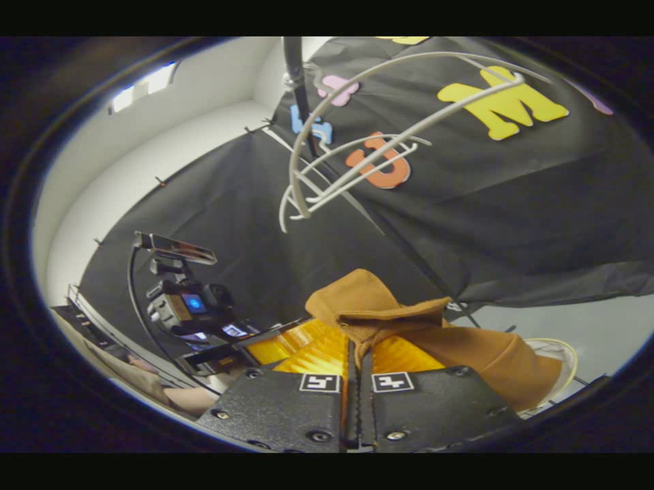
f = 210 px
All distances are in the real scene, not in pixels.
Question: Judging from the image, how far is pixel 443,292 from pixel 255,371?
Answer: approximately 1.104 meters

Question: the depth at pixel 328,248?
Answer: approximately 1.045 meters

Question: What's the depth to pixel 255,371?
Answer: approximately 0.069 meters

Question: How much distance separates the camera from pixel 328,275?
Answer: approximately 1.133 meters

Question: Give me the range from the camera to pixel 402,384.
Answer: approximately 0.056 meters

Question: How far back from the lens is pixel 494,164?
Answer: approximately 0.472 meters

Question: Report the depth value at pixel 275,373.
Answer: approximately 0.069 meters

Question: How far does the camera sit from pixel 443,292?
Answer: approximately 0.938 meters

